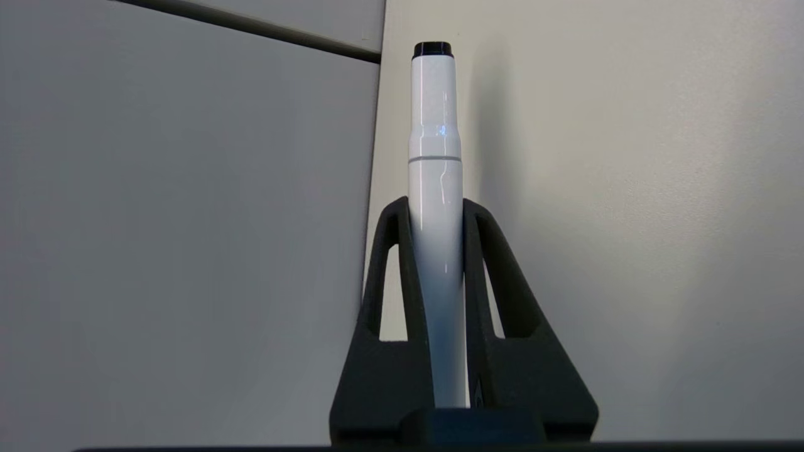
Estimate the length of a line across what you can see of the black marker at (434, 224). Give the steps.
Actual size ≈ 1.4 cm
Opposite edges: (411, 225), (462, 224)
Apparent size = √((462 - 411)² + (225 - 224)²) = 51 px
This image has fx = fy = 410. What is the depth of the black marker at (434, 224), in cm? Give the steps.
Depth = focal length · actual size / apparent size = 410 · 1.4 / 51 = 11.3 cm
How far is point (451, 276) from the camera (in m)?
0.110
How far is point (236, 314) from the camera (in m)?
0.192
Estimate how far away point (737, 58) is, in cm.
11.3
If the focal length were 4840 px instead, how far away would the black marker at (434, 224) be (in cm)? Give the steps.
Depth = focal length · actual size / apparent size = 4840 · 1.4 / 51 = 132.9 cm
